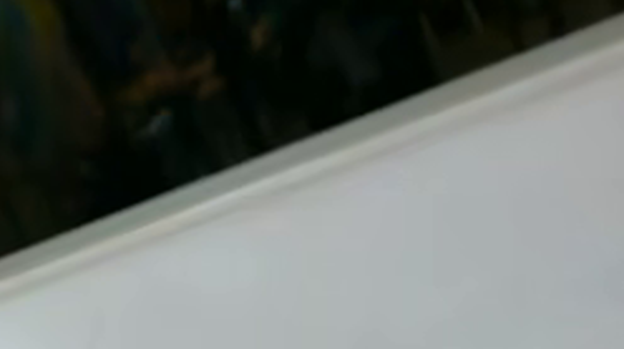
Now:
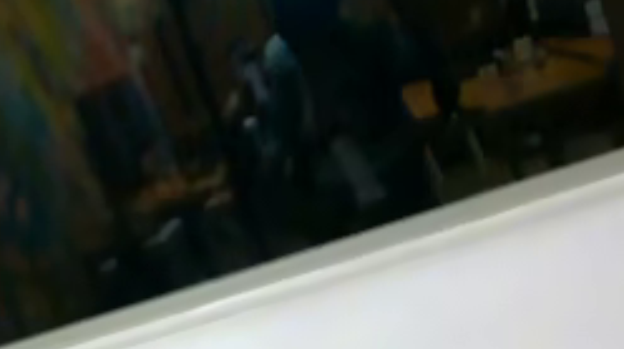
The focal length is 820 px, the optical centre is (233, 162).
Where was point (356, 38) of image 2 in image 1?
out of view
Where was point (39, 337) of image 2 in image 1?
[29, 250]
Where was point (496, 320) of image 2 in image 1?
[503, 201]
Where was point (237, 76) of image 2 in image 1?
out of view
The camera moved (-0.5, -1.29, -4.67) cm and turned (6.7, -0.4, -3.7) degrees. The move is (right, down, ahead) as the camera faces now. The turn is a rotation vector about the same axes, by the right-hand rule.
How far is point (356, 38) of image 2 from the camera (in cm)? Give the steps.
In image 1: out of view, so can't triangulate
Depth ≈ 86.2 cm
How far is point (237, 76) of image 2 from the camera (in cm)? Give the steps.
In image 1: out of view, so can't triangulate
Depth ≈ 87.7 cm
